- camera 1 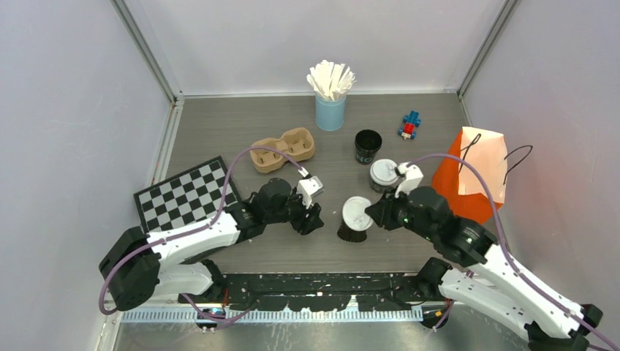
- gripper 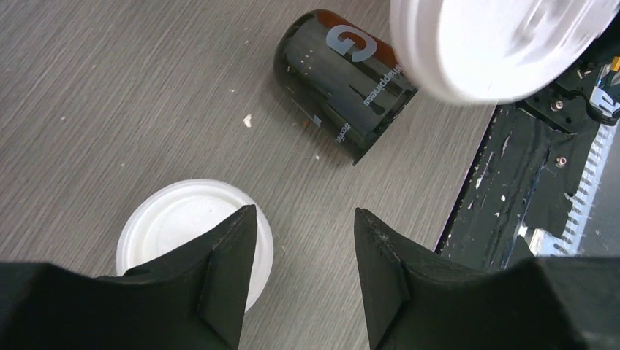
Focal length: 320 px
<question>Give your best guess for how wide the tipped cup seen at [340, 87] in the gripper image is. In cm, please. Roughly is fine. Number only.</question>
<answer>7</answer>
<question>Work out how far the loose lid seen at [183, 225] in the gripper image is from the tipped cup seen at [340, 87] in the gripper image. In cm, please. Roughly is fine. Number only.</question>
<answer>13</answer>
